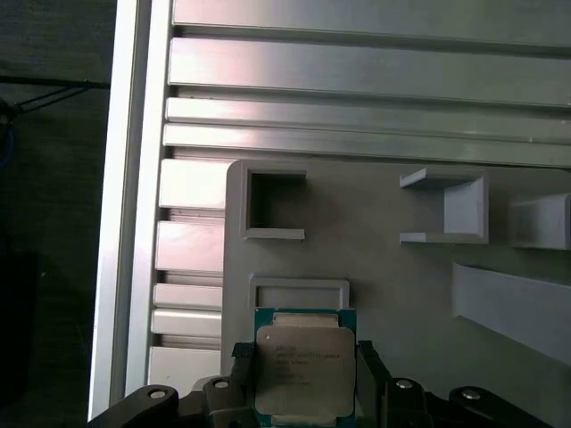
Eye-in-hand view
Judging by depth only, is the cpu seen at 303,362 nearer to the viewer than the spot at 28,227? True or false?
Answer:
True.
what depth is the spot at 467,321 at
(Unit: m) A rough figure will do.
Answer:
0.22 metres.
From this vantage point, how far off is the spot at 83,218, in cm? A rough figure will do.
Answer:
Roughly 108 centimetres from the viewpoint.
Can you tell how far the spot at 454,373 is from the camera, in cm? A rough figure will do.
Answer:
21 centimetres, roughly.
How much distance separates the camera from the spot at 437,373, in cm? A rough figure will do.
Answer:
That's 21 centimetres.
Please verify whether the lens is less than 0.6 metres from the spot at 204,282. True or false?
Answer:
True.
